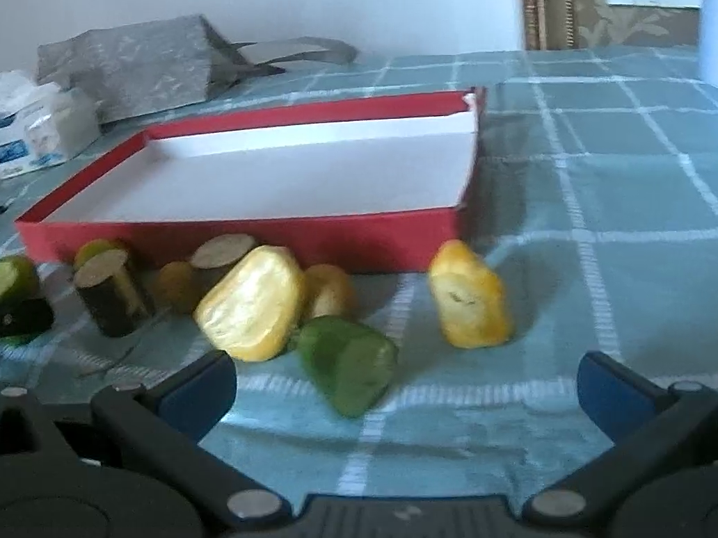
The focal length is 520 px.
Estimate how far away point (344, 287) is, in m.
0.22
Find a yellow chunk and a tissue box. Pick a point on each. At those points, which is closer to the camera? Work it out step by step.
Yellow chunk: at (469, 294), depth ≈ 18.6 cm
Tissue box: at (48, 131), depth ≈ 50.3 cm
Comparison: 18.6 < 50.3
Closer: yellow chunk
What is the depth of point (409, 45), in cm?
86.0
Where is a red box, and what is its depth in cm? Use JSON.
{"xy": [361, 185], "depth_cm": 34.8}
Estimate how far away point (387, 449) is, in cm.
16.5
